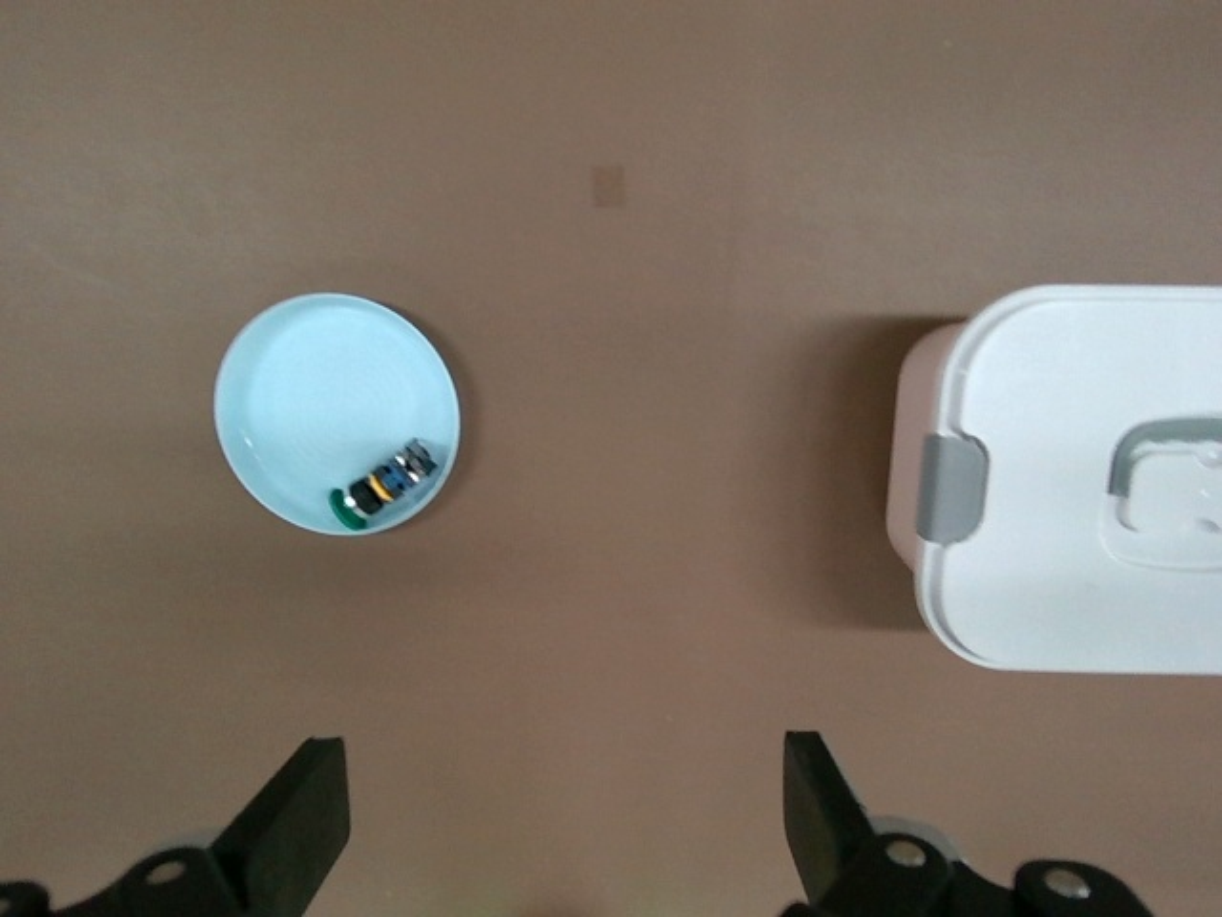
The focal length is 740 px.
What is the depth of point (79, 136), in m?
0.541
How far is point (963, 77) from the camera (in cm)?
53.2
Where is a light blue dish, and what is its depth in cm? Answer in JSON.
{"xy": [329, 381], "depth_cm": 57.6}
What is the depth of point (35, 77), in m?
0.533
